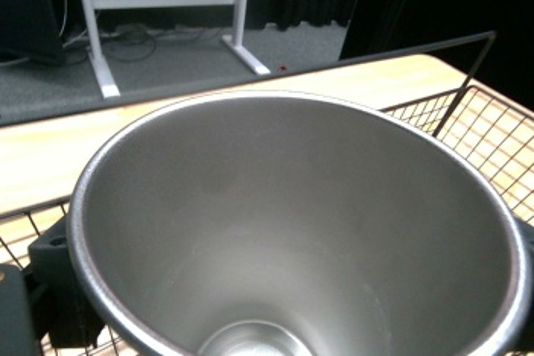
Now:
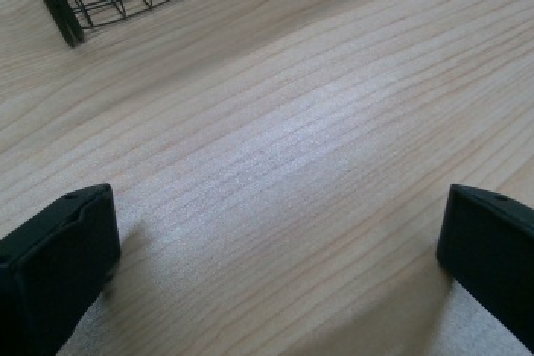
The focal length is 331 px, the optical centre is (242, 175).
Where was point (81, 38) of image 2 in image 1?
out of view
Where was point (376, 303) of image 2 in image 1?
out of view
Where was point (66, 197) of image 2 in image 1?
on the gripper
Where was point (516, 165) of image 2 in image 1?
out of view
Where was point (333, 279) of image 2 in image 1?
out of view
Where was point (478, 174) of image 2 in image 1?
out of view
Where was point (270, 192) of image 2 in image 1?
out of view
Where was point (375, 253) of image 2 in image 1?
out of view
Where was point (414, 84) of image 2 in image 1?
out of view
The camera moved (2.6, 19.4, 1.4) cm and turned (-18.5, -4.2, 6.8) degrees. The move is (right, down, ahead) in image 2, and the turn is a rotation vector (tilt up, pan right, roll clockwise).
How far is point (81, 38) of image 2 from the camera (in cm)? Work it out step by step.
In image 1: out of view, so can't triangulate
Estimated depth: about 13.2 cm
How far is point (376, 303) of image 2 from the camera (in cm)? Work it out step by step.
In image 1: out of view, so can't triangulate
Estimated depth: about 9.0 cm
